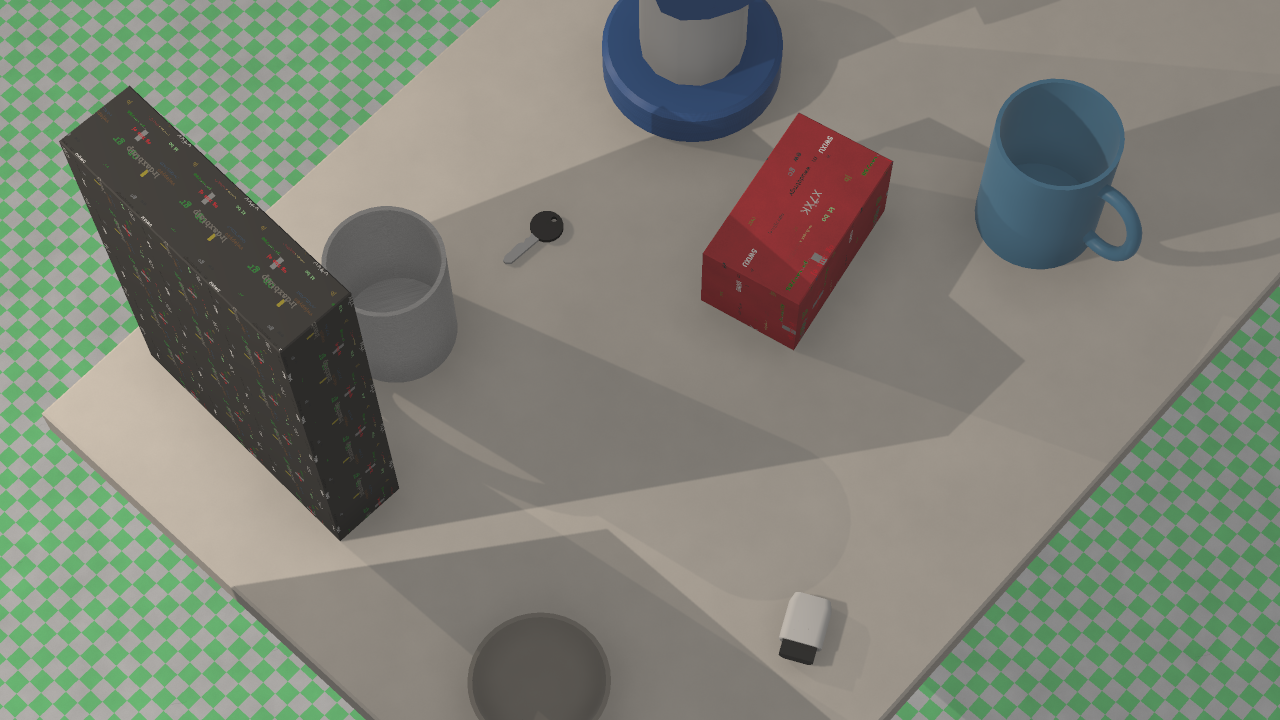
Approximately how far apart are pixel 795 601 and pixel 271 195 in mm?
1141

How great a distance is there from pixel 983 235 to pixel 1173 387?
0.530ft

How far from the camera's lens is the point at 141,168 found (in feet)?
4.405

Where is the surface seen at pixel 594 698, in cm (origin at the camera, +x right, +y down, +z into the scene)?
(-2.8, 20.7, 148.9)

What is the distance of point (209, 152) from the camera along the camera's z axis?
252.5 cm

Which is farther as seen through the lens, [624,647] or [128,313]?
[128,313]

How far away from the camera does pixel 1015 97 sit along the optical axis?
5.119 ft

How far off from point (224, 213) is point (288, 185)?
3.901 ft

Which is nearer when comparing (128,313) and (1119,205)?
(1119,205)

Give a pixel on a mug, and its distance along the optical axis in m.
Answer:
[394,279], 1.621 m

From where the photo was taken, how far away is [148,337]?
156.4cm

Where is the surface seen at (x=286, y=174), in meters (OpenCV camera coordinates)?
(-0.365, -0.192, 2.513)

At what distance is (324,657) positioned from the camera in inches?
59.57

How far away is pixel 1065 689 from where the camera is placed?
89.50 inches

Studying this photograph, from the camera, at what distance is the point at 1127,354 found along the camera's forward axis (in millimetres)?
1600

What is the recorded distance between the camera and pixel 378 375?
1587 millimetres

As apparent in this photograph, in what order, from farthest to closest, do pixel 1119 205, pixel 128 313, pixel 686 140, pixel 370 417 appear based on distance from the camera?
pixel 128 313 → pixel 686 140 → pixel 1119 205 → pixel 370 417

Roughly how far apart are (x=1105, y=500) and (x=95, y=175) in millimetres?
1283
